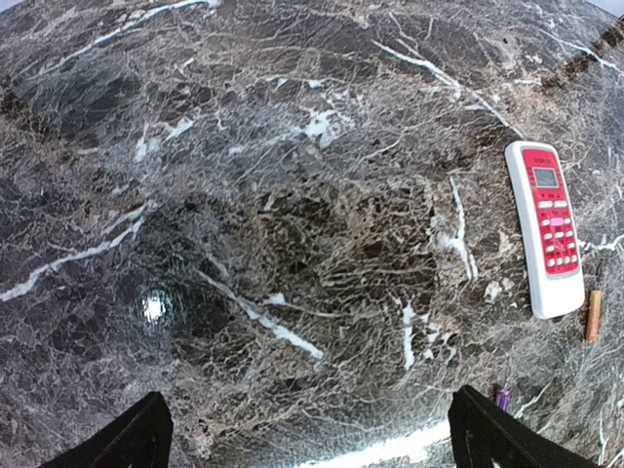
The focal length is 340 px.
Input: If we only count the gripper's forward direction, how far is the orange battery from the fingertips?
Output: 4 in
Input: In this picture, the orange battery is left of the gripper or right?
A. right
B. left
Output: A.
